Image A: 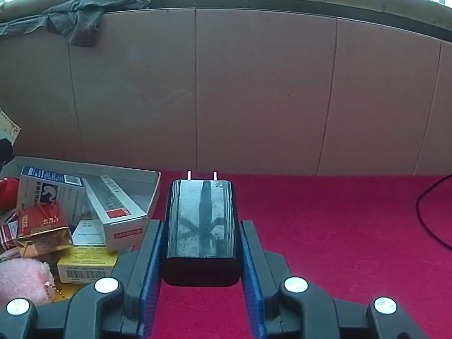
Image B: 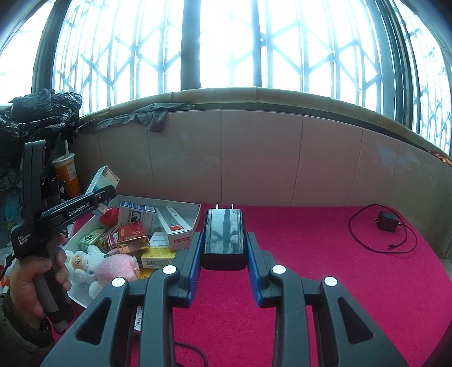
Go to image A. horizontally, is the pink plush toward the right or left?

Left

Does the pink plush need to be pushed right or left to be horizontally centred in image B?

Right

